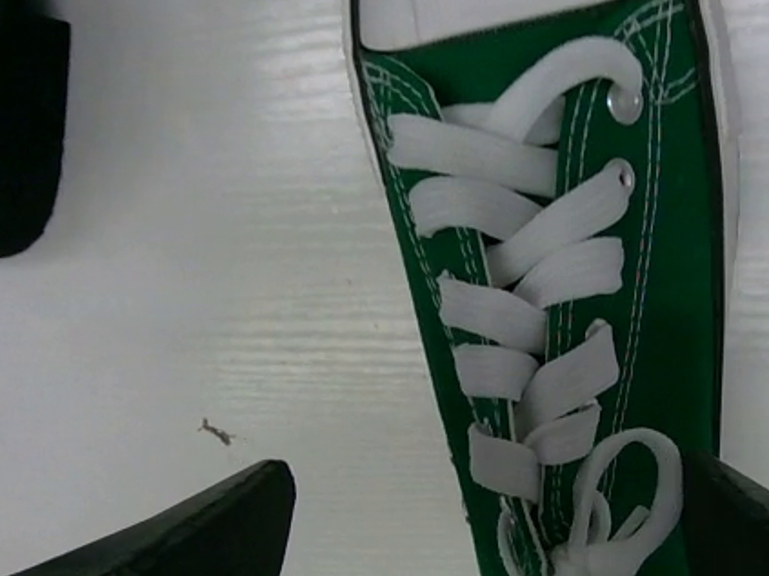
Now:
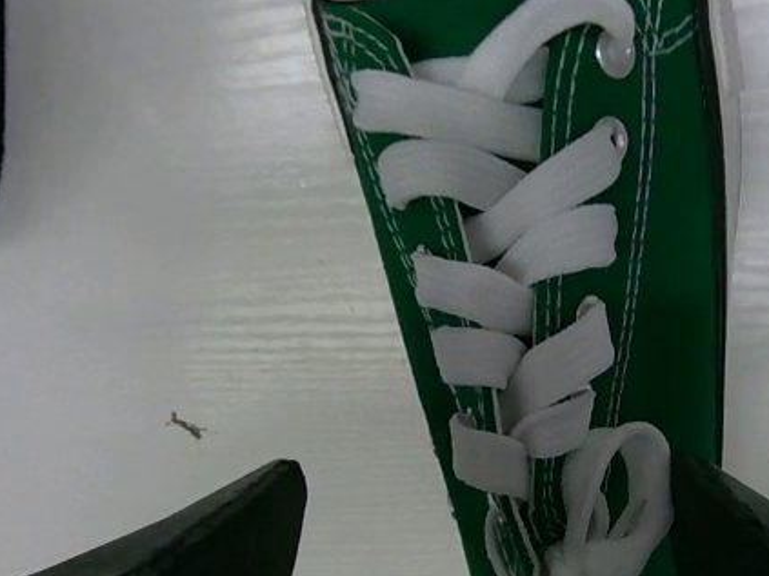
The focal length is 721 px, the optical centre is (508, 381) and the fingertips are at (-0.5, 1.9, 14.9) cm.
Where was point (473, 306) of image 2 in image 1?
[492, 326]
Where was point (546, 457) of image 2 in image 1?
[555, 464]
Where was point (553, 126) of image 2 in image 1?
[567, 166]
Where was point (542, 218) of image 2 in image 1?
[556, 249]
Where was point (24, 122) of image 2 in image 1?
[82, 149]
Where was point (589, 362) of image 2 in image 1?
[596, 379]
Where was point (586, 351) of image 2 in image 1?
[593, 369]
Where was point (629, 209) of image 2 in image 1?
[635, 241]
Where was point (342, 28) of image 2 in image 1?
[380, 75]
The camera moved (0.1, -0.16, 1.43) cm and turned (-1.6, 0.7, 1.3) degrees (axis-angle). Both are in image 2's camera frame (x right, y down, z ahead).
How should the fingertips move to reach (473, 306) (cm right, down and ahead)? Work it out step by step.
In image 1: (492, 326)
Lens distortion: small
With the camera's turn undone = (492, 326) rotated by (1.6, -0.7, -1.3) degrees = (482, 306)
Disparity in x = 482 - 473 = 9 px, too small to triangulate
Depth ≈ 13.2 cm
Right of the camera = (x - centre x) · depth / focal length = (473 - 508) · 13.2 / 721 = -0.6 cm
Down from the camera = (y - centre y) · depth / focal length = (306 - 381) · 13.2 / 721 = -1.4 cm
Offset = (right, down, depth) - fingertips = (-0.6, -1.4, 13.2) - (-0.5, 1.9, 14.9) = (-0.1, -3.3, -1.7) cm
If I closed now, would that point be between the fingertips? no
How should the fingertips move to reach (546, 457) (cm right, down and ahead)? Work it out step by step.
In image 1: (555, 464)
Lens distortion: small, but there's too little parallax to triangulate reliably
Depth ≈ 13.4 cm
Right of the camera = (x - centre x) · depth / focal length = (546 - 508) · 13.4 / 721 = 0.7 cm
Down from the camera = (y - centre y) · depth / focal length = (457 - 381) · 13.4 / 721 = 1.4 cm
Offset = (right, down, depth) - fingertips = (0.7, 1.4, 13.4) - (-0.5, 1.9, 14.9) = (1.2, -0.5, -1.5) cm
If I closed now, would that point be between the fingertips? maybe
